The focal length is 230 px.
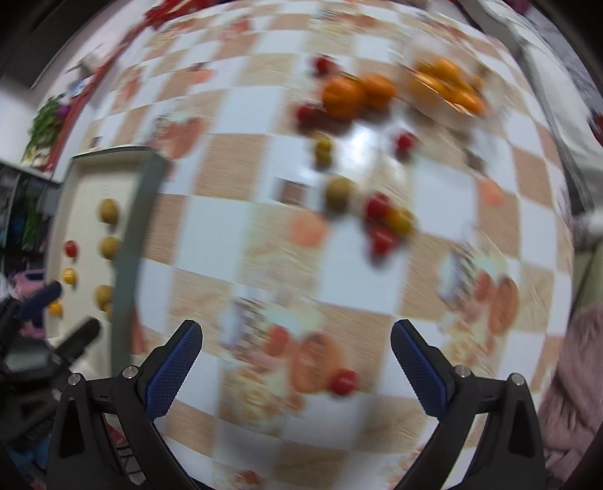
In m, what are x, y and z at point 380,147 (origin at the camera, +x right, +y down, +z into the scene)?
(0.072, -0.094, 0.172)

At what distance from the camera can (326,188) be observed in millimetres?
157

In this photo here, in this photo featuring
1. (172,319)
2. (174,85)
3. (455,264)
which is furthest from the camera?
(174,85)

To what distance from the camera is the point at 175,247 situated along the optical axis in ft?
0.62

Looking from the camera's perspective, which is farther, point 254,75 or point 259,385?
point 254,75

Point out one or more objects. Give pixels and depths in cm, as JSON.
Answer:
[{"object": "open tabletop", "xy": [241, 166], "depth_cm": 18.8}, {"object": "tan round fruit", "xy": [339, 191], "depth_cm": 15.4}, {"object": "lone red cherry tomato", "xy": [342, 380], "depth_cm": 14.5}]

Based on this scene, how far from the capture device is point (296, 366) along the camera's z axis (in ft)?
0.55

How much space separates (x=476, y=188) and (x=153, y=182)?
0.990 ft

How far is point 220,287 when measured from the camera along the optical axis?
0.594 feet

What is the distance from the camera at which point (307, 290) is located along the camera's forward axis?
0.17 metres

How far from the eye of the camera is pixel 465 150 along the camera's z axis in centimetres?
16.0

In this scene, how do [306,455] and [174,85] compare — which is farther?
[174,85]

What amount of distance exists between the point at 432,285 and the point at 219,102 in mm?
269

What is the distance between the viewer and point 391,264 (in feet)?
0.54

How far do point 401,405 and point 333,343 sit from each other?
0.280 ft

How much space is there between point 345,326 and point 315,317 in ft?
0.08

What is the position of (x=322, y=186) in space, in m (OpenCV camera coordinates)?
(0.021, -0.056, 0.176)

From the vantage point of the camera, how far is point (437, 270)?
15.7cm
